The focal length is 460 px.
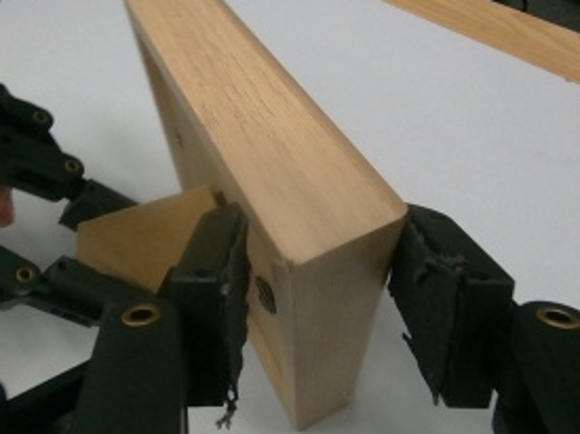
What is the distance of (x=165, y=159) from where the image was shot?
0.878 ft

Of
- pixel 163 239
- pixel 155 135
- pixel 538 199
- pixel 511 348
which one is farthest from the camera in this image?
pixel 155 135

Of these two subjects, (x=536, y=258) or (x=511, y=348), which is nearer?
(x=511, y=348)

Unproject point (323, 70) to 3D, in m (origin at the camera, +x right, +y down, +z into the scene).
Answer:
(0.023, -0.100, 0.316)

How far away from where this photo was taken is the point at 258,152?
0.301ft

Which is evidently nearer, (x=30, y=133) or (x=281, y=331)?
(x=281, y=331)

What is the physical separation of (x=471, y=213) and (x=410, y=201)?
3.1 centimetres

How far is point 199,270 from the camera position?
75mm

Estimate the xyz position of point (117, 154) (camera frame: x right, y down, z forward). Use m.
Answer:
(-0.104, -0.037, 0.271)

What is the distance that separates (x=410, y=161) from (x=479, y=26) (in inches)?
7.66

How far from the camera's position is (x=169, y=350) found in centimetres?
6.2

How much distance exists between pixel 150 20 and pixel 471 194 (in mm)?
182

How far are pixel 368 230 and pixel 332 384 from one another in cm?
8.1

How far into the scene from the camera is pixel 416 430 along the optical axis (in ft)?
0.562

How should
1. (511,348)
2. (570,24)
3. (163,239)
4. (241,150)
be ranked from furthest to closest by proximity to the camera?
1. (570,24)
2. (163,239)
3. (241,150)
4. (511,348)

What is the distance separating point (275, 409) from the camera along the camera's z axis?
17.8 centimetres

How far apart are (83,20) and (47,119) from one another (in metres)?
0.247

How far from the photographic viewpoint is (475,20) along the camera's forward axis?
1.267ft

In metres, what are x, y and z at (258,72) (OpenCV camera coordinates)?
(-0.008, -0.034, 0.108)

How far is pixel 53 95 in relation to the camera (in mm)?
309

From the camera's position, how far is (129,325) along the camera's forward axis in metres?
0.067

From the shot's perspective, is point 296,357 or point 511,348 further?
point 296,357

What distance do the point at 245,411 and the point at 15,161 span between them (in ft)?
0.414
